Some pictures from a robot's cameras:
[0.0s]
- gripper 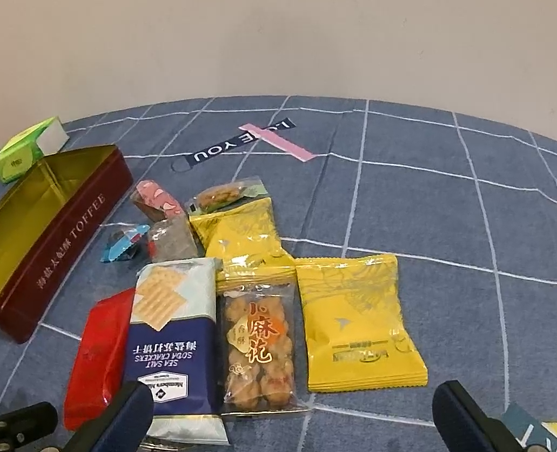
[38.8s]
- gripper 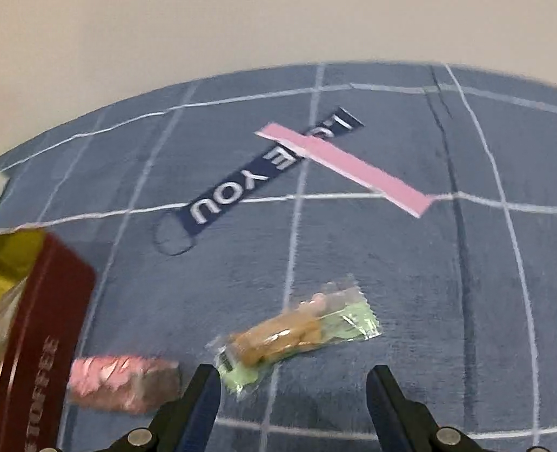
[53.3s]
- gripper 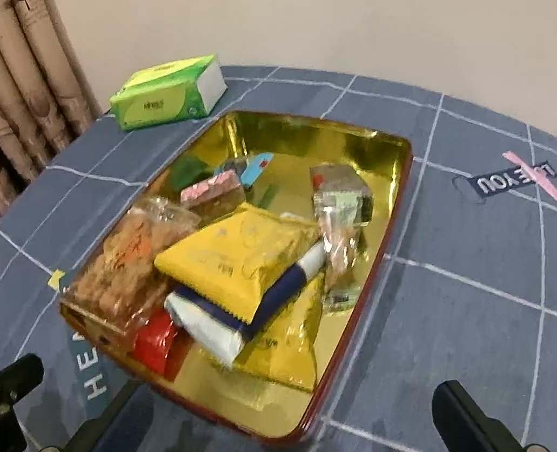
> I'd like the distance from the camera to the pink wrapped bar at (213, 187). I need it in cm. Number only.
25.7
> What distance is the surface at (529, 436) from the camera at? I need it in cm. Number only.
12.7
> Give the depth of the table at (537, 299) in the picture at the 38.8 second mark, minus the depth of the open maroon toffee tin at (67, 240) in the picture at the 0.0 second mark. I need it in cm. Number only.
-15.4
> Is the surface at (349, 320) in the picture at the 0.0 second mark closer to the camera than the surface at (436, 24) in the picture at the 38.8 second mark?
Yep
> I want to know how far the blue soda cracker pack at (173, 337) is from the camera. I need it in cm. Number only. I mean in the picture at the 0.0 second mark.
17.6
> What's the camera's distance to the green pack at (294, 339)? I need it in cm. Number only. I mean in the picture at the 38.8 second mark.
13.3
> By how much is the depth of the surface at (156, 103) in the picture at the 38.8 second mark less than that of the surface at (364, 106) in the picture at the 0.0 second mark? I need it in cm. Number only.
12.3
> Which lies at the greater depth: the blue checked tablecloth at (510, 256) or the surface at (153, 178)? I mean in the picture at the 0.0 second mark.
surface at (153, 178)
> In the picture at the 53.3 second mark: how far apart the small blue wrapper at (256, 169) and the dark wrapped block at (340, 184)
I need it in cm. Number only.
8.1
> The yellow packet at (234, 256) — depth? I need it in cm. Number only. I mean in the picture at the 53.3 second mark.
18.1
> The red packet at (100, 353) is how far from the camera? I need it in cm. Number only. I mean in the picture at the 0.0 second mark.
18.9
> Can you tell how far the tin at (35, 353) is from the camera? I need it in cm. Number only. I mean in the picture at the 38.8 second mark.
13.8
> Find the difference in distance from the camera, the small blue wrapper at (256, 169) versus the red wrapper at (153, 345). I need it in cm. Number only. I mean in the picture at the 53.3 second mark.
9.3
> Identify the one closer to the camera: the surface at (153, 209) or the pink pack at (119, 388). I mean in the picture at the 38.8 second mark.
pink pack at (119, 388)
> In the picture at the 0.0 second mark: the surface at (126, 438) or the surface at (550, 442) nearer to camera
surface at (126, 438)
